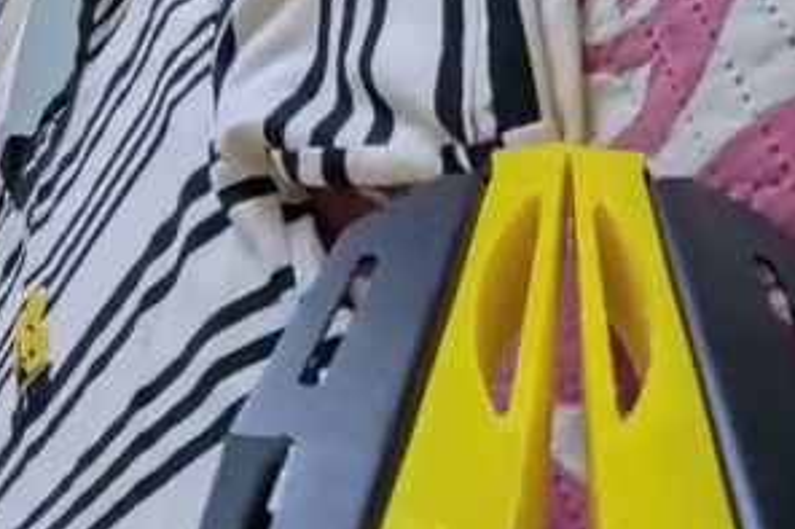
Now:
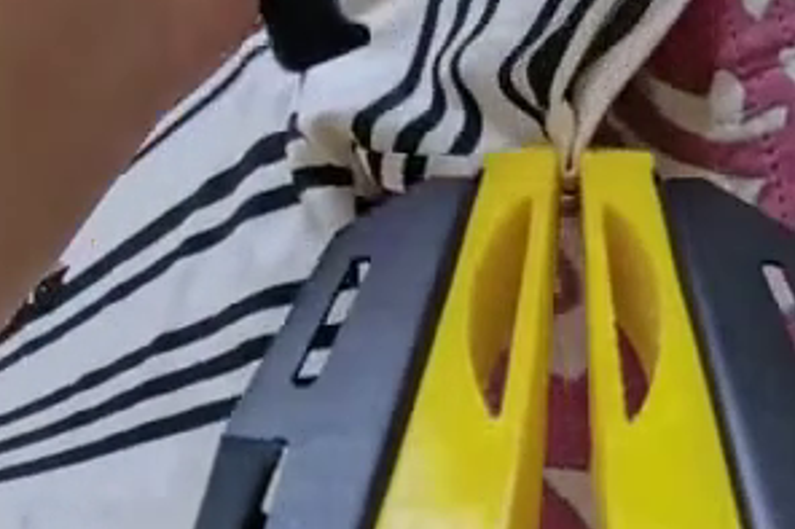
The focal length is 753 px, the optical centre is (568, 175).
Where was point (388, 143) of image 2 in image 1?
[301, 142]
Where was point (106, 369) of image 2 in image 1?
[96, 445]
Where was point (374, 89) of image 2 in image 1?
[278, 95]
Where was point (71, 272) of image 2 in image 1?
[55, 366]
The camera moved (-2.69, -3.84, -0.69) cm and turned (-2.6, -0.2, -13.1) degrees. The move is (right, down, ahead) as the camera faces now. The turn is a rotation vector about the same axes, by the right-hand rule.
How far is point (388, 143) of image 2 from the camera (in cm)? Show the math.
Same point in image 1: (301, 142)
Lens distortion: too large to triangulate
Depth by eye ≈ 29.0 cm
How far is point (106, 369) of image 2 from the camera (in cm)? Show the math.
Same point in image 1: (96, 445)
Lens distortion: too large to triangulate
Depth by eye ≈ 36.9 cm
